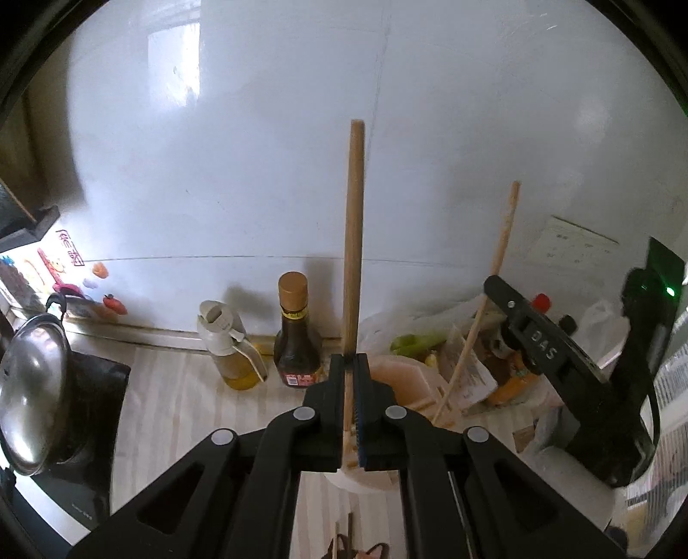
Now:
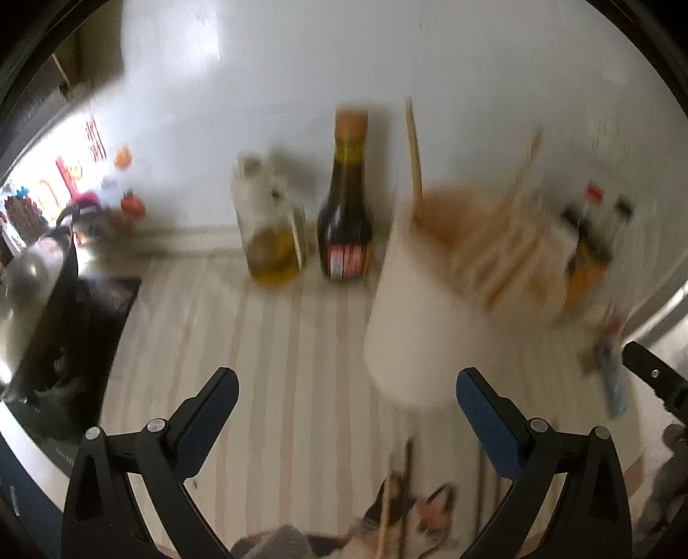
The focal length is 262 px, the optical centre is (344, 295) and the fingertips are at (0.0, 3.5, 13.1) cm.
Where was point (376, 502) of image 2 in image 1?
[327, 554]
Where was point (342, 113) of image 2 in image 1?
[284, 291]
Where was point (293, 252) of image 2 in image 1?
[254, 373]
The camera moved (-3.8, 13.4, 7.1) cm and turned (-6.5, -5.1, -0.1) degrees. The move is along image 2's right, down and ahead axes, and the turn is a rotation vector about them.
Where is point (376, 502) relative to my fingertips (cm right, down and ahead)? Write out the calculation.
Match in image 1: (327, 554)
Lens distortion: too large to triangulate
Estimated depth ≈ 22.9 cm
Right of the camera ≈ 3.6 cm
Down from the camera ≈ 23.7 cm
Offset = (right, down, depth) − fingertips = (3.6, 23.7, 22.9) − (0.0, 3.5, 13.1) = (3.6, 20.2, 9.8) cm
If I closed now, would that point be between the fingertips? no
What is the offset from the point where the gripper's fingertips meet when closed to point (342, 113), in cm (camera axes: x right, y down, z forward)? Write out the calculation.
Match in image 1: (284, 291)
Lens distortion: too large to triangulate
Estimated depth ≈ 20.7 cm
Right of the camera ≈ -0.3 cm
Down from the camera ≈ -17.4 cm
Offset = (right, down, depth) − fingertips = (-0.3, -17.4, 20.7) − (0.0, 3.5, 13.1) = (-0.3, -20.9, 7.6) cm
If I closed now, would that point be between the fingertips? no
